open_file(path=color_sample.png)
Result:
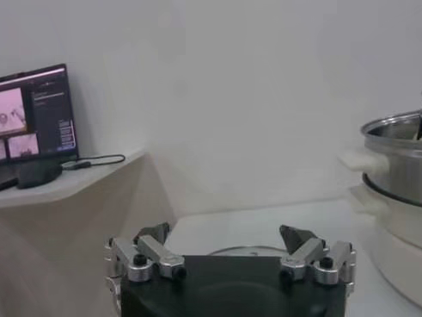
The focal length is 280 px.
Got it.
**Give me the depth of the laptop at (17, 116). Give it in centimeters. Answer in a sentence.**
The laptop at (17, 116) has a depth from the camera of 77.9 cm.

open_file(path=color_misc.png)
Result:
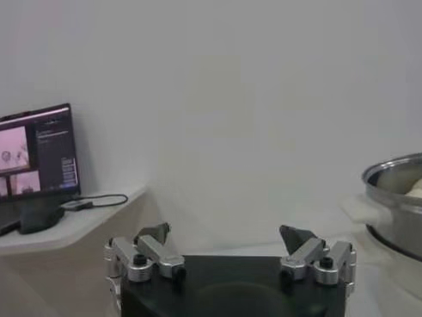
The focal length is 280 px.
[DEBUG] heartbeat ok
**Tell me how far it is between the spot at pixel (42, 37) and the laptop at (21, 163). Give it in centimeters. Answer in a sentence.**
distance from the spot at pixel (42, 37) to the laptop at (21, 163) is roughly 35.1 cm

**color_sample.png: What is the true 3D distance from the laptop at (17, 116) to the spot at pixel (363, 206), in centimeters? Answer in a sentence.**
The direct distance between the laptop at (17, 116) and the spot at pixel (363, 206) works out to 85.9 cm.

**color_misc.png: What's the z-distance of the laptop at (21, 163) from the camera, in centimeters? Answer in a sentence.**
As far as I can tell, the laptop at (21, 163) is 78.7 cm from the camera.

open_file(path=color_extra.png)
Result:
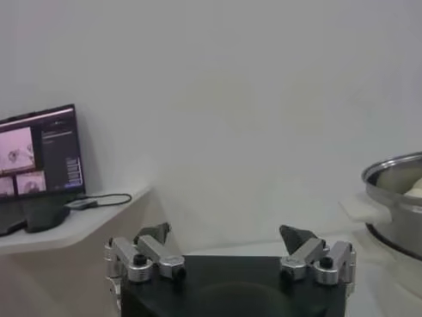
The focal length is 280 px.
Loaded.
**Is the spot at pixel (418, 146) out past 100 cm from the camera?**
No

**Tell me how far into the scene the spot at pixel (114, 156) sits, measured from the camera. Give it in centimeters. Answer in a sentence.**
The distance between the lens and the spot at pixel (114, 156) is 79.6 cm.

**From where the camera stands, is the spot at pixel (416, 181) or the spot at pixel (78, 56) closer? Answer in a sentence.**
Between the spot at pixel (78, 56) and the spot at pixel (416, 181), the nearer to the camera turns out to be the spot at pixel (416, 181).

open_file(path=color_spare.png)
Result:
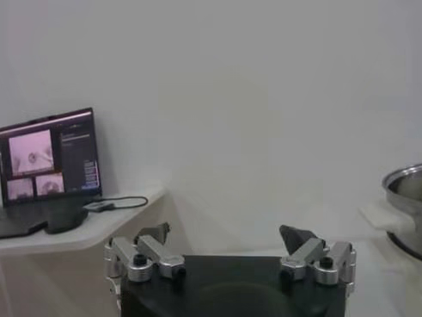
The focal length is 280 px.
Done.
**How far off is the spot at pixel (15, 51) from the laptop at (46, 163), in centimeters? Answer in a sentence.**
Measured in 3D, the distance from the laptop at (46, 163) to the spot at pixel (15, 51) is 35.3 cm.

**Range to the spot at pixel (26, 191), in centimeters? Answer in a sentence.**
The spot at pixel (26, 191) has a depth from the camera of 84.0 cm.

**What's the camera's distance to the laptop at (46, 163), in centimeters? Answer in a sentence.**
From the viewpoint of this photo, the laptop at (46, 163) is 82.2 cm away.

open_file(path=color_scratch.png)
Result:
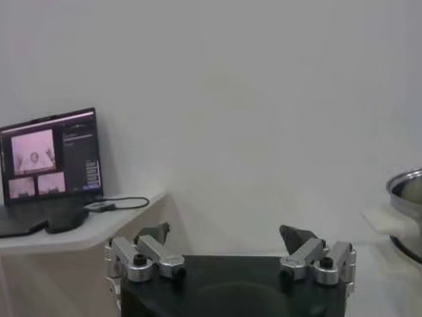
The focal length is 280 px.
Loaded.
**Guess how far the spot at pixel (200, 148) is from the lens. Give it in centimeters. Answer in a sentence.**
The spot at pixel (200, 148) sits 75.8 cm from the camera.

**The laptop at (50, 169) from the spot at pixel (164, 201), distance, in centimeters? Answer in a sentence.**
Going straight from the laptop at (50, 169) to the spot at pixel (164, 201) covers 34.7 cm.

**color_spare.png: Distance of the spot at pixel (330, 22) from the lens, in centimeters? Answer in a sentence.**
From where the picture was taken, the spot at pixel (330, 22) is about 65.6 cm away.

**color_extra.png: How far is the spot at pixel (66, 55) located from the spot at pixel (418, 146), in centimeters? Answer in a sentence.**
The segment joining the spot at pixel (66, 55) and the spot at pixel (418, 146) has a length of 93.4 cm.

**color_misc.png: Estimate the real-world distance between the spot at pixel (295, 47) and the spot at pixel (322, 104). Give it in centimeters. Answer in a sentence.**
Taking depth into account, the spot at pixel (295, 47) and the spot at pixel (322, 104) are 15.2 cm apart.

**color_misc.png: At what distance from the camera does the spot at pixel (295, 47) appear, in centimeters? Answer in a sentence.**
The spot at pixel (295, 47) has a depth from the camera of 67.4 cm.

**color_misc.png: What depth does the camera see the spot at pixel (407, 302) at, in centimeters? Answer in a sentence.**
Measured from the camera, the spot at pixel (407, 302) is 35.3 cm away.

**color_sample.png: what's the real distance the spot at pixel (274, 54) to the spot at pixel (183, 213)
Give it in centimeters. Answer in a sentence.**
A string stretched from the spot at pixel (274, 54) to the spot at pixel (183, 213) would measure 47.7 cm.

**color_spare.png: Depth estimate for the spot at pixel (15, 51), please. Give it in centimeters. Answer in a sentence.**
The spot at pixel (15, 51) has a depth from the camera of 85.0 cm.

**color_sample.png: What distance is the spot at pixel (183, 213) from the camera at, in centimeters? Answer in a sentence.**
The spot at pixel (183, 213) has a depth from the camera of 79.6 cm.

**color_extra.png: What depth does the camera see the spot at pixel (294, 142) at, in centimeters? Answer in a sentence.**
The range from the camera to the spot at pixel (294, 142) is 70.6 cm.

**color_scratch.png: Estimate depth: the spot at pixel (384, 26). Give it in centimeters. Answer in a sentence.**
The spot at pixel (384, 26) lies at roughly 62.9 cm from the camera.

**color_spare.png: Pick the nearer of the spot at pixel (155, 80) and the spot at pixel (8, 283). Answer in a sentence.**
The spot at pixel (155, 80) and the spot at pixel (8, 283) differ in depth, and the closer of them is the spot at pixel (155, 80).

